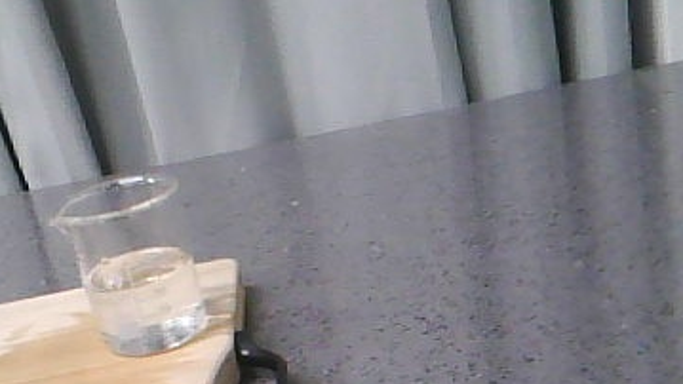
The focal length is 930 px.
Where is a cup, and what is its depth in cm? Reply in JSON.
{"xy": [134, 263], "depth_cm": 35.5}
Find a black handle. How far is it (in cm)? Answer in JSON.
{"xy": [253, 358], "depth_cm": 35.9}
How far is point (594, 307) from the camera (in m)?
0.362
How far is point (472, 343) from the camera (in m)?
0.357
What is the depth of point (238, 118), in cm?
74.1
